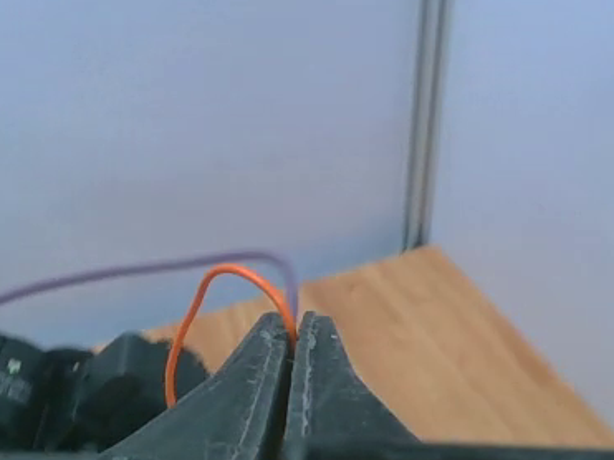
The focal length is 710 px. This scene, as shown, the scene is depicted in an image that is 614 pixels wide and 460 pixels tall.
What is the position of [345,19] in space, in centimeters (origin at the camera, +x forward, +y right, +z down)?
(83.4, 4.5, -24.6)

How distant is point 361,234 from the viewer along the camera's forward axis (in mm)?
1033

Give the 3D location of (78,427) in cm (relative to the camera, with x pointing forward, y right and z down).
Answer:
(41.9, -13.5, 11.7)

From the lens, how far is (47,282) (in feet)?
2.828

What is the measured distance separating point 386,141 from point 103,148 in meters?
0.371

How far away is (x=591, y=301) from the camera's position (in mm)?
750

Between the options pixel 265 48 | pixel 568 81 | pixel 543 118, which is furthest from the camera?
pixel 265 48

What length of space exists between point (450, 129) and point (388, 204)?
152 mm

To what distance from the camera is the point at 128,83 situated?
772mm

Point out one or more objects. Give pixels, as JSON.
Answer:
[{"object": "thread-thin orange cable", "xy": [191, 313]}]

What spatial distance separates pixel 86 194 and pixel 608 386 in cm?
61.9

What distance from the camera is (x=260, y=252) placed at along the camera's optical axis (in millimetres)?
975

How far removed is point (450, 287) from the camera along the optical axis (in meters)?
0.968

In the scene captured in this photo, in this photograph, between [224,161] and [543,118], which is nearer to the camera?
[543,118]

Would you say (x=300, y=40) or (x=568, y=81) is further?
(x=300, y=40)

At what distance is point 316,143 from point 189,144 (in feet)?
0.549

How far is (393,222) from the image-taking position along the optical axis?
104.4 cm

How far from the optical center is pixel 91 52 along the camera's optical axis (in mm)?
738
